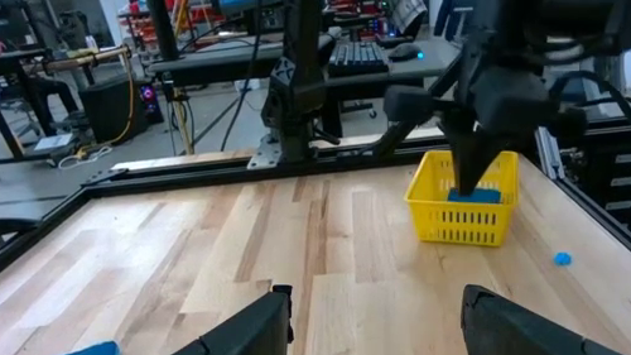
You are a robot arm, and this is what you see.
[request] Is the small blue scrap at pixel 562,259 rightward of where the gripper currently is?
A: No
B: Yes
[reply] B
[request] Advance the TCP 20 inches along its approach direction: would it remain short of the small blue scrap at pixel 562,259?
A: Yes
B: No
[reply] B
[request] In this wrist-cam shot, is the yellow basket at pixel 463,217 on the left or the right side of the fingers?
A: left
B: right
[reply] B
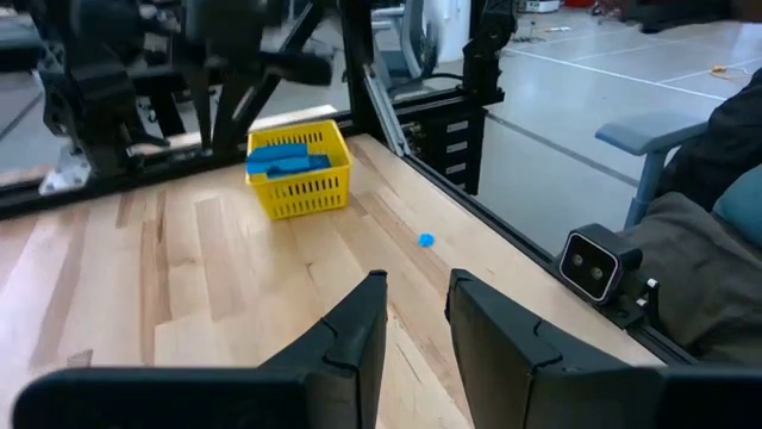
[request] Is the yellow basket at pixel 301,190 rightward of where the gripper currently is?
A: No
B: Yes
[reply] A
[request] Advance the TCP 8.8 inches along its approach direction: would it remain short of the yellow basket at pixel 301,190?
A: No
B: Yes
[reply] B
